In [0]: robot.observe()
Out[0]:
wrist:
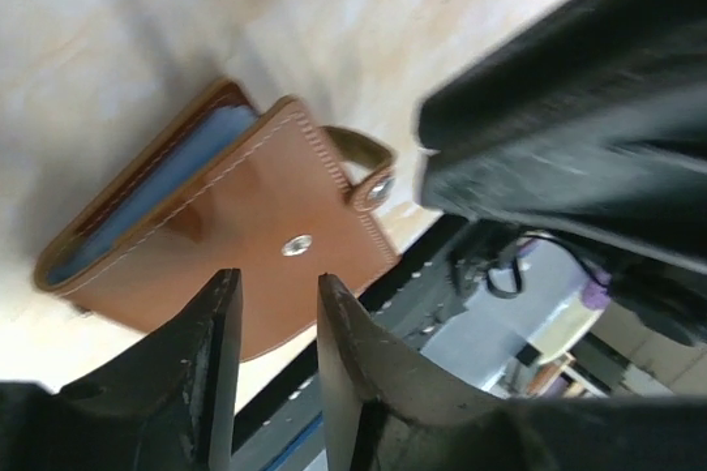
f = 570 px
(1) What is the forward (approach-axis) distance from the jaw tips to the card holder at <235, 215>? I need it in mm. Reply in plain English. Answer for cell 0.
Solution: About 15 mm along the axis.
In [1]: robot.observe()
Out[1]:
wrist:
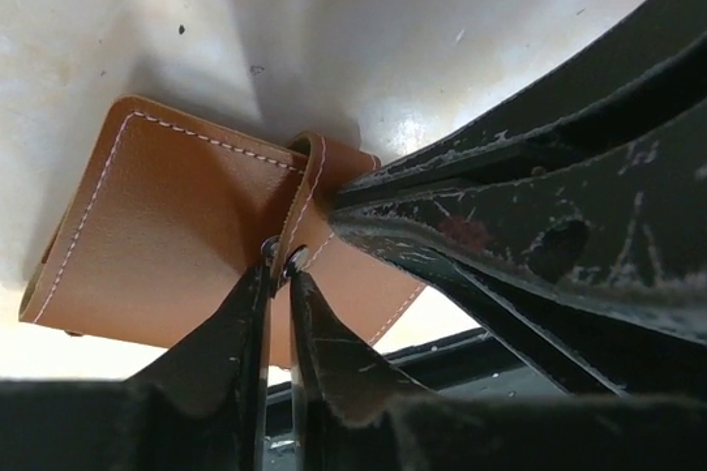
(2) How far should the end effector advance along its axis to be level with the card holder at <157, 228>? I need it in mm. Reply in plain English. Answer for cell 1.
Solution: Approx. 7 mm.
